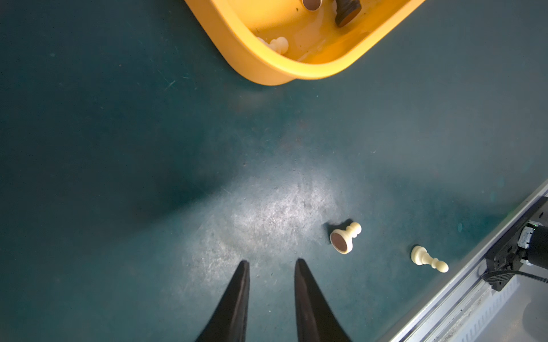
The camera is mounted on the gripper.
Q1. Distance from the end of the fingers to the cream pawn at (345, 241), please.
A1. 0.11 m

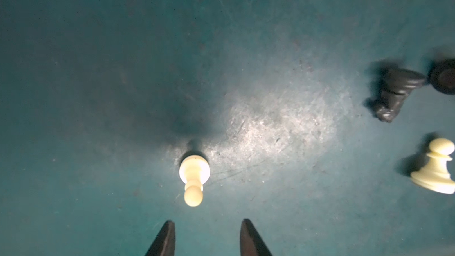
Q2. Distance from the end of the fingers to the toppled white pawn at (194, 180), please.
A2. 0.03 m

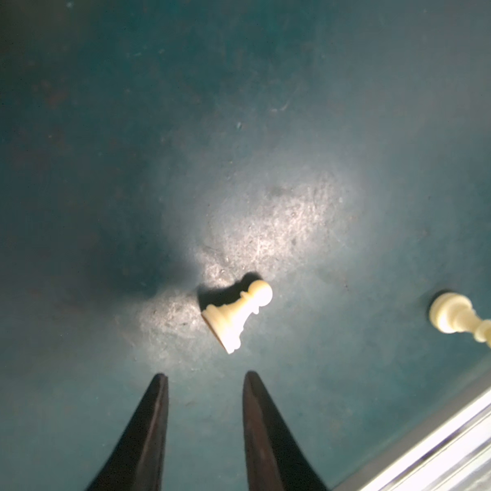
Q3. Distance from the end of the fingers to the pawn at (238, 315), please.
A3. 0.04 m

